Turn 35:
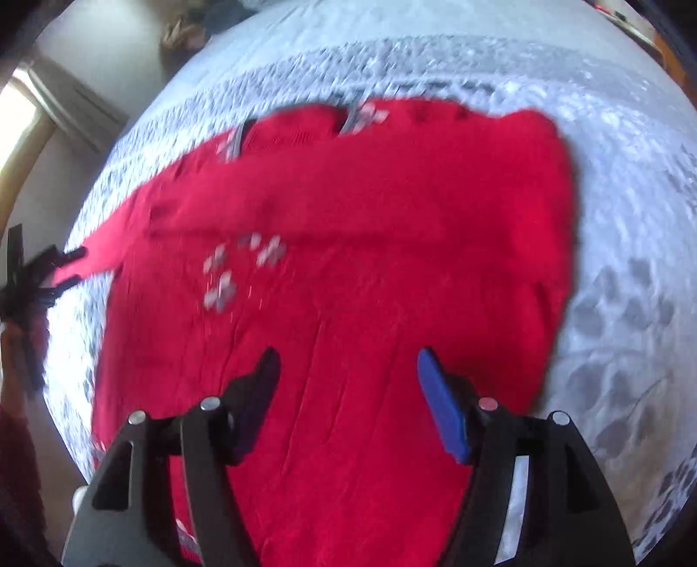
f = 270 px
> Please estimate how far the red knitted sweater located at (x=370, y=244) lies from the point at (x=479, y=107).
About 18.4 cm.
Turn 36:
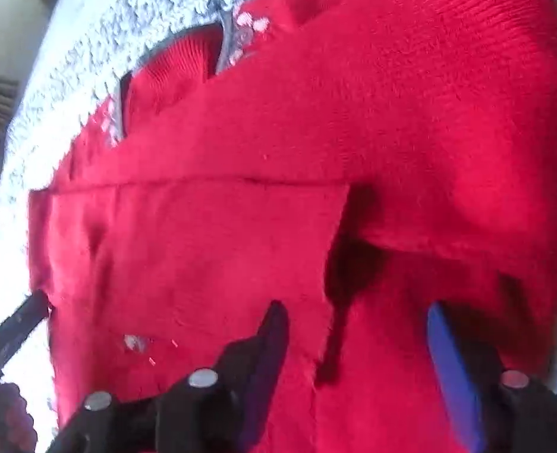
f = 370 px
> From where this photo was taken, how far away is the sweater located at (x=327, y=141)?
About 15.7 cm.
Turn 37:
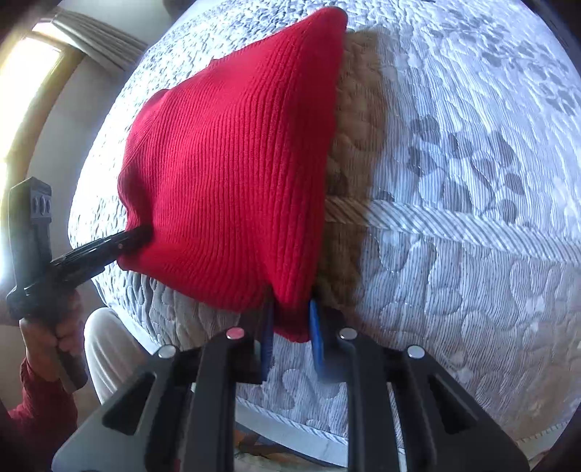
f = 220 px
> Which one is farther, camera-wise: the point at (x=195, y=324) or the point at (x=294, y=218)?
The point at (x=195, y=324).
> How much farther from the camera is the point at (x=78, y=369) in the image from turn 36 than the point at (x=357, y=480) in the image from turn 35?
16.6 cm.
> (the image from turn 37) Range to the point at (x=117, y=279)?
About 22.8 cm.
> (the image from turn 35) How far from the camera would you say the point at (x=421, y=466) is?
About 11.6 cm.
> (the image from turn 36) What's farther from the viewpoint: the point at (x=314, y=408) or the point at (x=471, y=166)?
The point at (x=314, y=408).
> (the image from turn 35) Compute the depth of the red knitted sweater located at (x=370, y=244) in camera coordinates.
About 17.4 cm.
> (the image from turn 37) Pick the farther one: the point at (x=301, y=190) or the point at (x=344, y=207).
The point at (x=344, y=207).
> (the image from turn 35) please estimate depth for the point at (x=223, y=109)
About 33.0 cm.
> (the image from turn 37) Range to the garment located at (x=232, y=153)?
About 12.1 cm.
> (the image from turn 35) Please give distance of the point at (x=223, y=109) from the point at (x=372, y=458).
About 48.5 cm.
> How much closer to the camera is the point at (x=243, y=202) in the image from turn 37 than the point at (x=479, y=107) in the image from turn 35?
7.2 cm.
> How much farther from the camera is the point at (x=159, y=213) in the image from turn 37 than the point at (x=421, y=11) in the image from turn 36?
4.0 cm.
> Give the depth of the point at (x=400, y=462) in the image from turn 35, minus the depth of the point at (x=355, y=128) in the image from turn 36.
-2.7 cm.
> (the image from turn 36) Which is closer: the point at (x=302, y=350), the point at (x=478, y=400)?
The point at (x=478, y=400).
